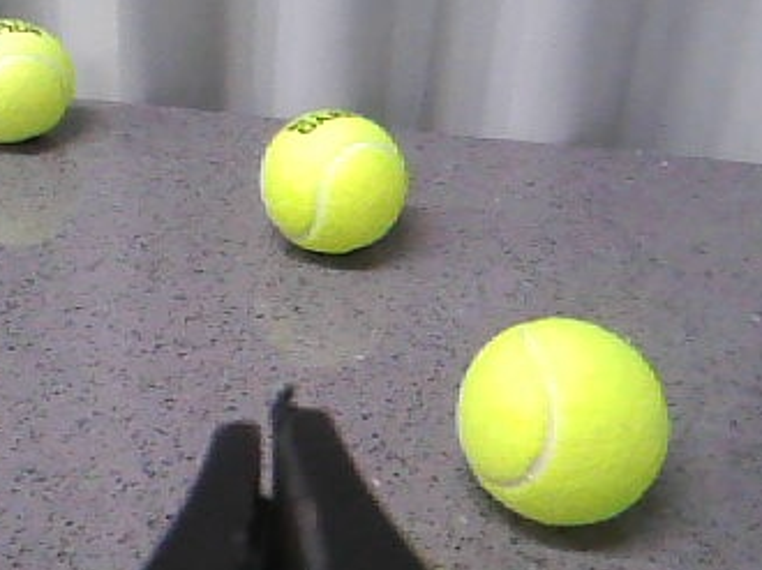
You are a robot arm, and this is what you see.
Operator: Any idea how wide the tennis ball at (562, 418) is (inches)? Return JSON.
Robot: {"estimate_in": 2.6}
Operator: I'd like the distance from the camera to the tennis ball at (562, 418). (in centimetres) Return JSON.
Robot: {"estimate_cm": 35.0}
